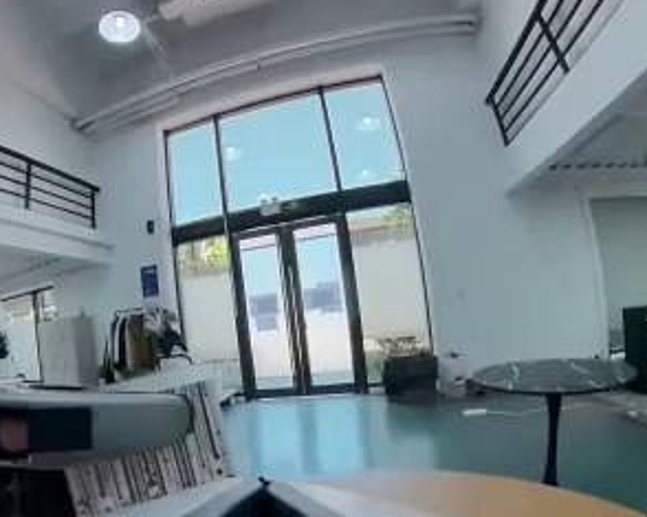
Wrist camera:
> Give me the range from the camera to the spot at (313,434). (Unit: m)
About 2.79 m.
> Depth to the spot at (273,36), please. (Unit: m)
About 4.36 m.
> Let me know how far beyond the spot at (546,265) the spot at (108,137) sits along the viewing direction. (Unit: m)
About 0.95 m.
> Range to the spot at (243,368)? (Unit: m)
About 4.23 m.
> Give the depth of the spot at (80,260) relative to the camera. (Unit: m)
About 4.03 m.
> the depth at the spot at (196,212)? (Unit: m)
About 4.67 m.
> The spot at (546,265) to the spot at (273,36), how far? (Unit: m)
About 4.61 m.
